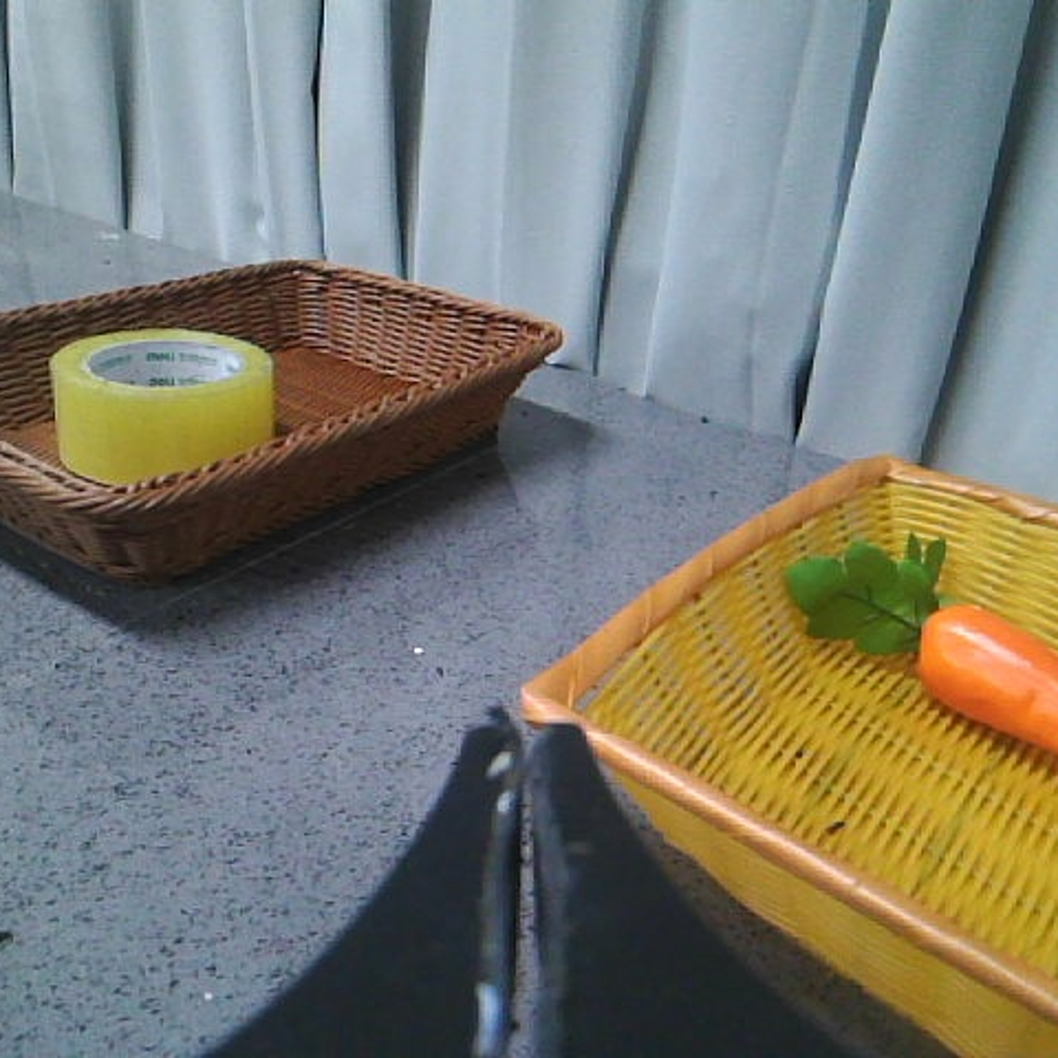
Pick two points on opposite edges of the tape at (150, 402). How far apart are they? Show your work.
Actual span: about 10.5 cm
Edge pixels: (57, 413), (272, 394)
Span in the image = sqrt((272 - 57)^2 + (413 - 394)^2) = 216 px
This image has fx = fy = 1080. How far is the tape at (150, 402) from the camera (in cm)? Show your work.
Distance from the camera = focal length * actual span / span in the image = 1080 * 10.5 / 216 = 52.5 cm
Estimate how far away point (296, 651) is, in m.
0.45
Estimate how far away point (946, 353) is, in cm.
64.6
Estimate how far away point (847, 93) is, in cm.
61.7
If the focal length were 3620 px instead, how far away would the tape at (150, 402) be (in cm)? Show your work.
Distance from the camera = focal length * actual span / span in the image = 3620 * 10.5 / 216 = 176.0 cm
